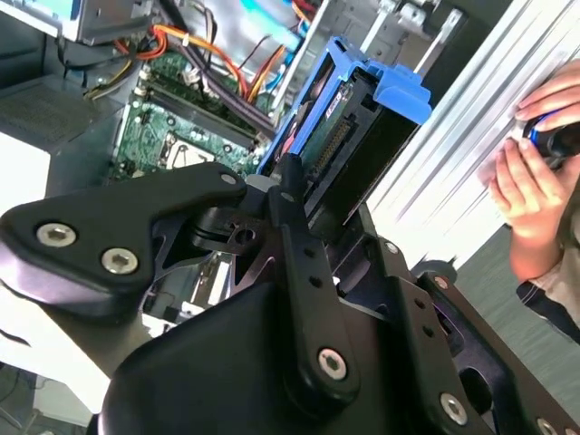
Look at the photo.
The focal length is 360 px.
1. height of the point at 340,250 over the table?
It's 32.0 cm up.
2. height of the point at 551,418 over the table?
Its height is 38.6 cm.
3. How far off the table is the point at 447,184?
It's 0.0 cm up.
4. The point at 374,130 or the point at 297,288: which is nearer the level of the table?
The point at 374,130 is lower.
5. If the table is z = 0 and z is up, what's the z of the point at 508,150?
Its height is 1.5 cm.
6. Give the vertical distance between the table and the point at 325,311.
Its height is 37.9 cm.
